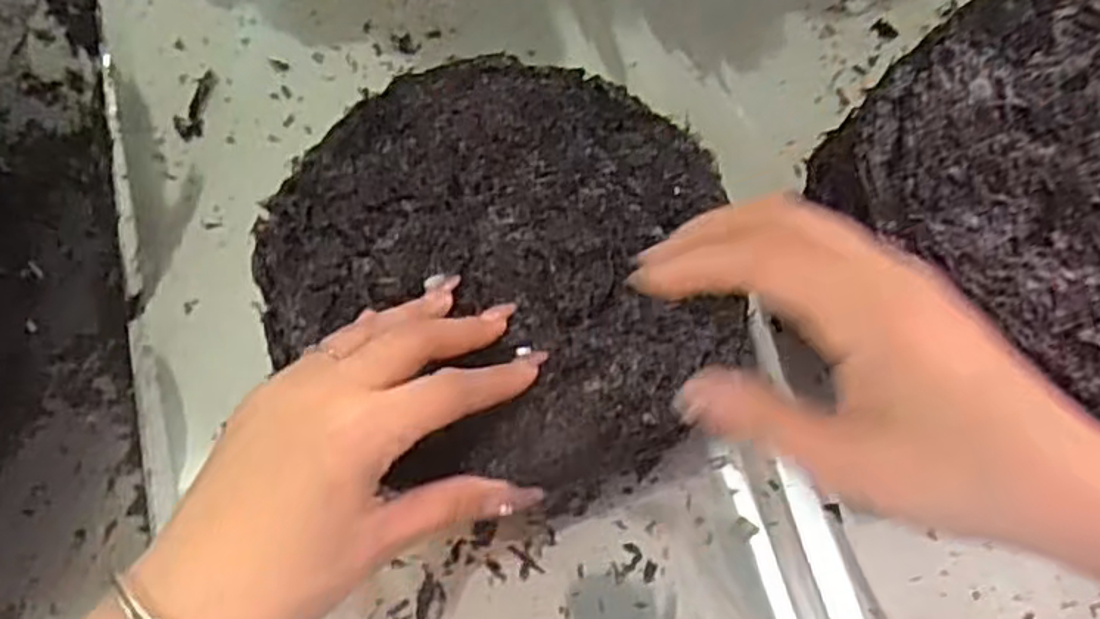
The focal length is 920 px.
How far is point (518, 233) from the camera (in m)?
0.380
